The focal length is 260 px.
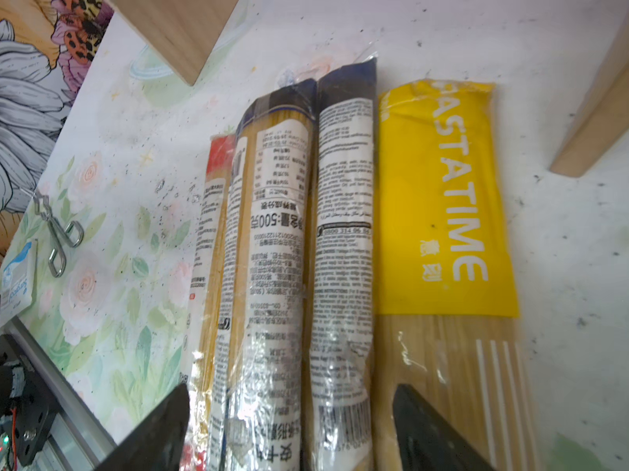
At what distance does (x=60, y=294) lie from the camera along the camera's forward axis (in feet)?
1.100

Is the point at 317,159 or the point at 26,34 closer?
the point at 317,159

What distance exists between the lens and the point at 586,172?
159 millimetres

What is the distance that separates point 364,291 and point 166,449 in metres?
0.109

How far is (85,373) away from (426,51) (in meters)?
0.455

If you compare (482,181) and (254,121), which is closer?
(482,181)

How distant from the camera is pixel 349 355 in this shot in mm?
140

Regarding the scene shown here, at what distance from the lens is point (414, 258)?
153 mm

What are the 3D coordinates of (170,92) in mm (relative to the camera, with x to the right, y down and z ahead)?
(-201, -184, 359)

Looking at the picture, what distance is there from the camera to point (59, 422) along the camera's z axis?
0.270 metres

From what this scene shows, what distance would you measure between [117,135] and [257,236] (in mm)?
379

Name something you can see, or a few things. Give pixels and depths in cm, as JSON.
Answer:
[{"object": "white sachet", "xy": [18, 281], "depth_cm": 38.1}]

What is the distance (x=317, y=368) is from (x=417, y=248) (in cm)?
8.4

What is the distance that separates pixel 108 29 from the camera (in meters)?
0.509

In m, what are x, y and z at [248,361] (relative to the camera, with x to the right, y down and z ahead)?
(-0.037, 0.065, 0.140)

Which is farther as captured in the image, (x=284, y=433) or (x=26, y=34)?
(x=26, y=34)

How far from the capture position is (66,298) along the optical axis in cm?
32.8

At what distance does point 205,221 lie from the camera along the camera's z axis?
22.0 cm
